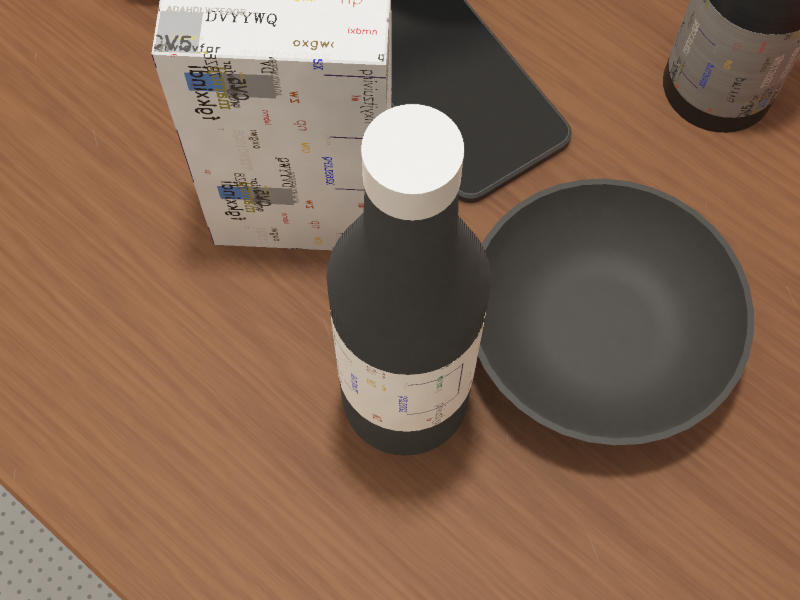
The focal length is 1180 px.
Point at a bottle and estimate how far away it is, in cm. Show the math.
Location: (408, 287)
Endpoints: (328, 289), (489, 270)
Span in pixels = sqrt((489 - 328)^2 + (289 - 270)^2) = 162 px
True span ≈ 5.8 cm
Distance = focal length * true span / span in pixels = 1180 * 5.8 / 162 = 42.2 cm
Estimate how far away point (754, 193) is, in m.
0.601
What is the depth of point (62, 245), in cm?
58.7
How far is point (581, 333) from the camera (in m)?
0.566
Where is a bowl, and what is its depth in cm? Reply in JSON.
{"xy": [614, 312], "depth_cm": 57.1}
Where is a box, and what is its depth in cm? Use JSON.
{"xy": [275, 111], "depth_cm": 46.8}
